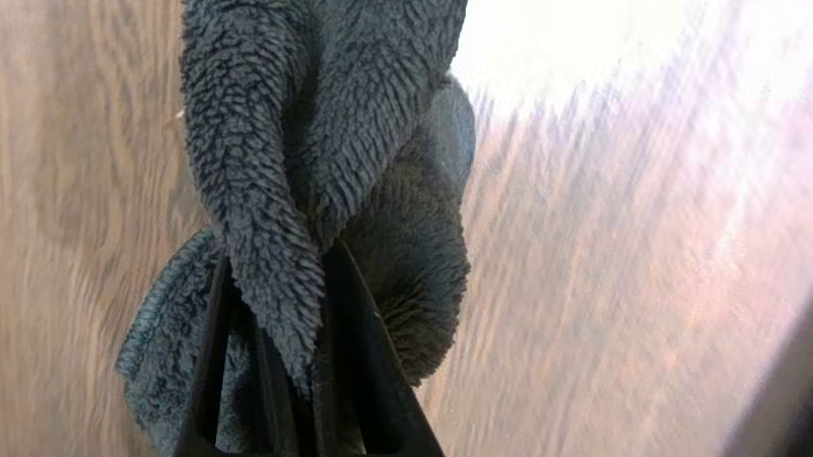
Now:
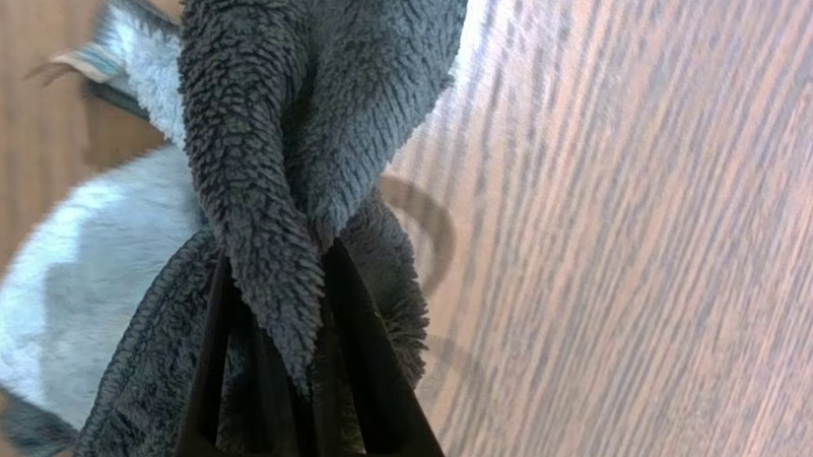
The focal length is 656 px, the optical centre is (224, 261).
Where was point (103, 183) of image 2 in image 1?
hidden
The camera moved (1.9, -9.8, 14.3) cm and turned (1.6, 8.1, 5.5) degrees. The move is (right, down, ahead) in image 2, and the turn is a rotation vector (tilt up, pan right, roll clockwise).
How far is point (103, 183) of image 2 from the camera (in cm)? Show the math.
Match in image 1: hidden, so can't triangulate
Estimated depth ≈ 20.6 cm
